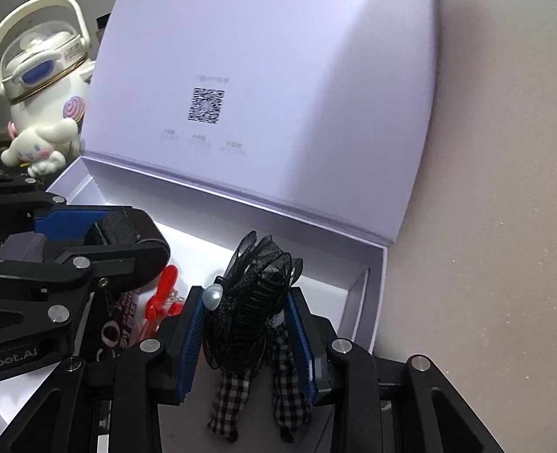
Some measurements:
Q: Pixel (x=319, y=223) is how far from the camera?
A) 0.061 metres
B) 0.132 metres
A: B
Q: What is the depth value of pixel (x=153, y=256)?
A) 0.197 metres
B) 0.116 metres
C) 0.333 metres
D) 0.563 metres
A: B
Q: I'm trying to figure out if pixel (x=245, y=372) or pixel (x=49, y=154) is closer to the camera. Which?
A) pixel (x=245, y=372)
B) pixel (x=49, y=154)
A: A
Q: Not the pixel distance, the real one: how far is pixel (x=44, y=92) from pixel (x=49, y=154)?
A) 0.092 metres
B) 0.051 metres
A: B
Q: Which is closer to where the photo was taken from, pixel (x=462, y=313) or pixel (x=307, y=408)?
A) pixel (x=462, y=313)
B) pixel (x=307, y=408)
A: A
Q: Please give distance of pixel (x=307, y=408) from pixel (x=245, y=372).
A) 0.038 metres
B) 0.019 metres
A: A
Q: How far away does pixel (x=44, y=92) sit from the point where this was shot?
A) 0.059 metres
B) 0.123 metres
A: B
